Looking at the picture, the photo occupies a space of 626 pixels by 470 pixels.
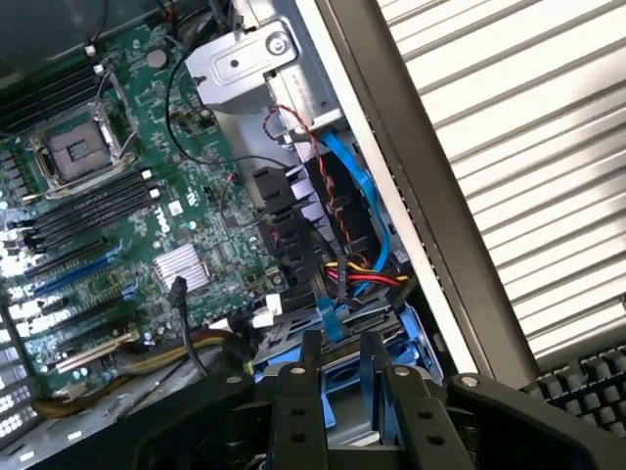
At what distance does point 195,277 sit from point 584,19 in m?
0.480

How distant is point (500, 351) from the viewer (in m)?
0.234

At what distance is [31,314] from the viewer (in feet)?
1.325

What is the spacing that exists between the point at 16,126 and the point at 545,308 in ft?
1.946

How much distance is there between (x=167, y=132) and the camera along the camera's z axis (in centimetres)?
39.5

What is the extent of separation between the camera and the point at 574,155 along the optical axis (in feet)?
1.319

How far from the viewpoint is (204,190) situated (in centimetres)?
38.6

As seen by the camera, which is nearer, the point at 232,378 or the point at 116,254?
the point at 232,378

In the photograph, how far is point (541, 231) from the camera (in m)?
0.408

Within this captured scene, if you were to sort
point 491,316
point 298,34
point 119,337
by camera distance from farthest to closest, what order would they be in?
1. point 119,337
2. point 298,34
3. point 491,316

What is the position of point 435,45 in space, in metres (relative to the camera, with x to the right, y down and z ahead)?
(0.131, -0.206, 0.406)

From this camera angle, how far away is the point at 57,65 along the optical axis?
1.293 ft

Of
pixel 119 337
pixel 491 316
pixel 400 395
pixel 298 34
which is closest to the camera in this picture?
pixel 400 395

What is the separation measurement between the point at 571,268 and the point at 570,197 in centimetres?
7.6

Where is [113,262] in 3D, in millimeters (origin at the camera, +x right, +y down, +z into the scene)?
(-207, 25, 399)

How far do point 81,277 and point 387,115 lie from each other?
35.4 centimetres

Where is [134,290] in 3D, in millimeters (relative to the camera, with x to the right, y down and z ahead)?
(-183, 52, 393)

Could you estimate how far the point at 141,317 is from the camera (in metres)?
0.400

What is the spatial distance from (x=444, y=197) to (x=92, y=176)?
35.2 centimetres

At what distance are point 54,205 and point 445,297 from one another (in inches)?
15.59

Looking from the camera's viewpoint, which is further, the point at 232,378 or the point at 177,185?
the point at 177,185

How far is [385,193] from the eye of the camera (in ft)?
0.771

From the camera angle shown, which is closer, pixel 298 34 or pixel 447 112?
pixel 298 34
